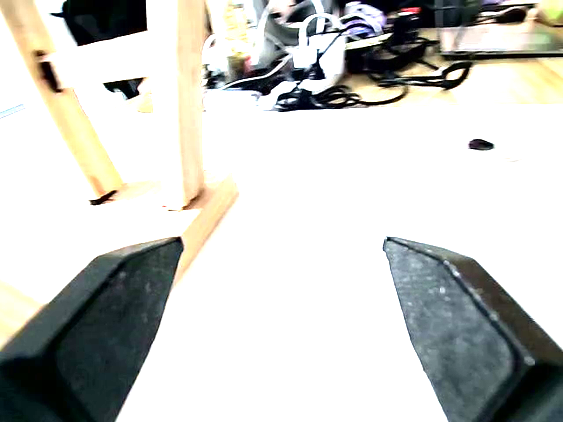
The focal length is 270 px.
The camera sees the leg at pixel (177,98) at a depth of 18 centimeters.
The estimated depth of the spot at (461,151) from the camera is 28 centimeters.
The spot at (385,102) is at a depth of 43 centimeters.
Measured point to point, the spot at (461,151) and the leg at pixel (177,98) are 28 centimeters apart.
